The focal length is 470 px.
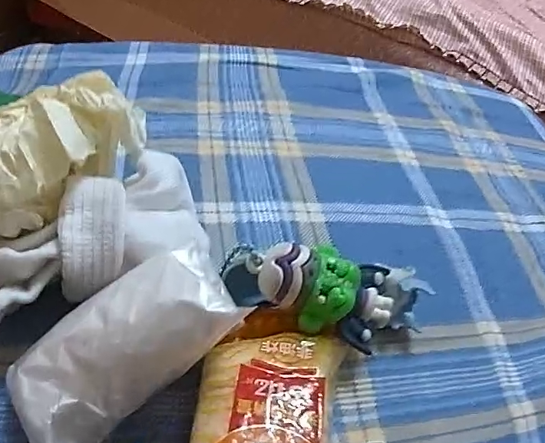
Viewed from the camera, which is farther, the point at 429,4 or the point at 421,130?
the point at 429,4

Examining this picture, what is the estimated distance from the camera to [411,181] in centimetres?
23.7

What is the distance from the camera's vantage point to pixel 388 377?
0.15 meters

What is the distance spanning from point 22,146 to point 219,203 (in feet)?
0.30

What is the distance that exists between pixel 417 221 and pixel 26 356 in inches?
6.81

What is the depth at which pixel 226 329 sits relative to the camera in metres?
0.12

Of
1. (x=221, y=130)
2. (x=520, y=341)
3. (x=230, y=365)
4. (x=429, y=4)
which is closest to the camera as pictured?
(x=230, y=365)

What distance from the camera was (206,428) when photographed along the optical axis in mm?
111

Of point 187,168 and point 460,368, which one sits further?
point 187,168

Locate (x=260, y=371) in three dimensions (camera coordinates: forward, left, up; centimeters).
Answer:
(12.6, 0.3, -4.2)

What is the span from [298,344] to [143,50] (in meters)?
0.24

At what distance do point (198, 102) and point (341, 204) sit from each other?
103mm

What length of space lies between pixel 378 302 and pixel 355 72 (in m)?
0.22

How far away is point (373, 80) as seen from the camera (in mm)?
312

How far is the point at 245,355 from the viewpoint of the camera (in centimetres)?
13.0

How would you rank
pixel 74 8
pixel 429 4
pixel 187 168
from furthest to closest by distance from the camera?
pixel 74 8, pixel 429 4, pixel 187 168

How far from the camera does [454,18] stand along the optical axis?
72.5 cm

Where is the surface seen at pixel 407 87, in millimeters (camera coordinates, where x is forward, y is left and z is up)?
(321, -95, 99)

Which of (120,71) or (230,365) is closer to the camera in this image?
(230,365)

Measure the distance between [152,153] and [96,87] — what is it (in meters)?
0.03

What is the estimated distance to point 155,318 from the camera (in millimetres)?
115

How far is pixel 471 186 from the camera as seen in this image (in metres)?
0.25

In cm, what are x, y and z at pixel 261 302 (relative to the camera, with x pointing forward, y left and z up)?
(14.3, 0.3, -2.5)
